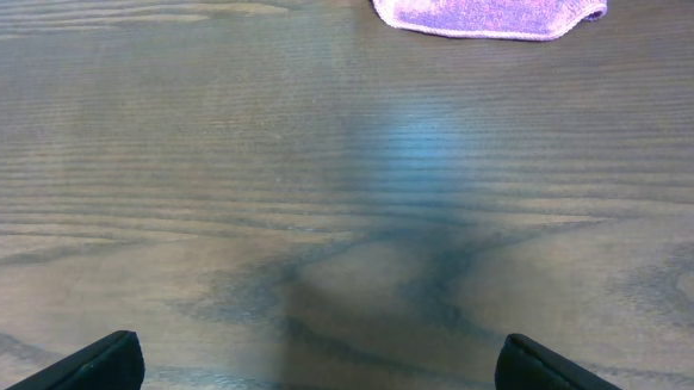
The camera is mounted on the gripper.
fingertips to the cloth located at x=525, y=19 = 13.9 centimetres right, 7.7 centimetres up, 21.5 centimetres forward
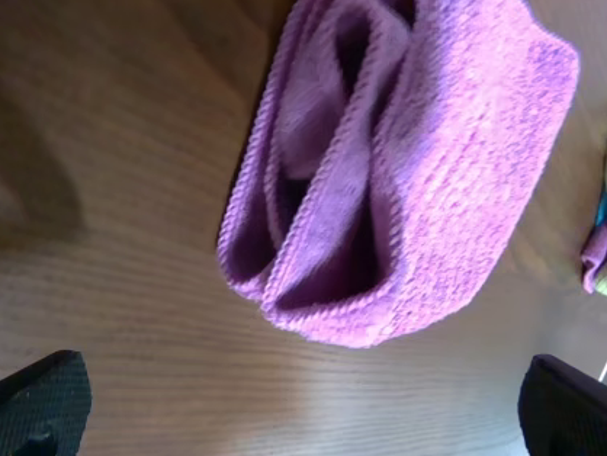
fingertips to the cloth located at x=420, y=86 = 3.2 centimetres right, 4.8 centimetres up, 5.2 centimetres forward
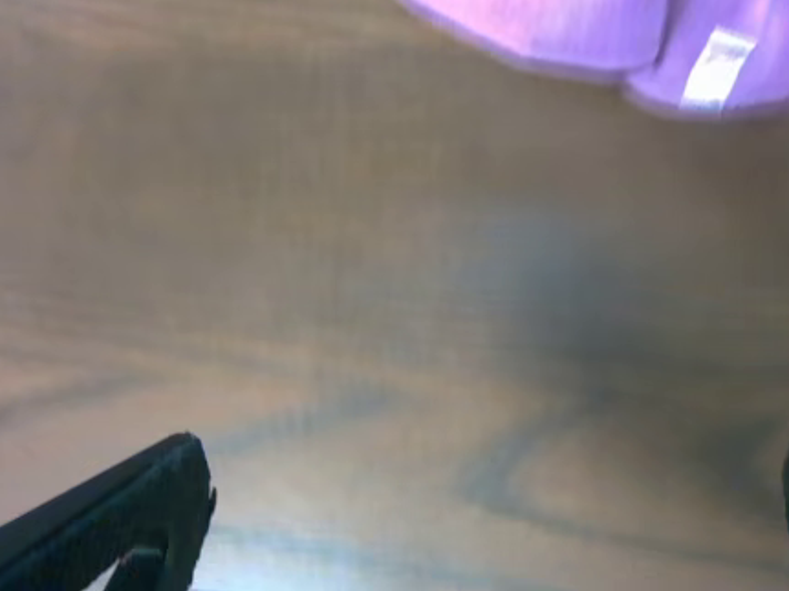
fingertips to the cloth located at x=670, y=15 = 8.8 centimetres right, 6.0 centimetres up, 23.9 centimetres forward
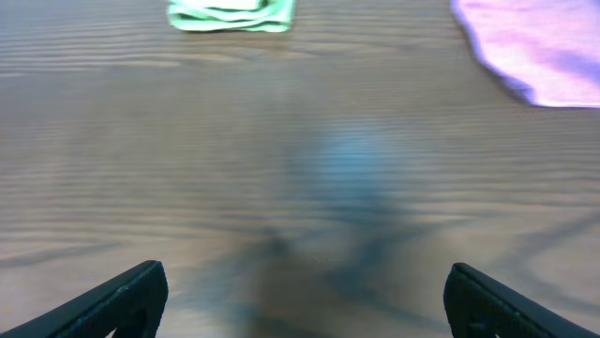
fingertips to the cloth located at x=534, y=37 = 23.9 centimetres right, 5.8 centimetres up, 26.8 centimetres forward
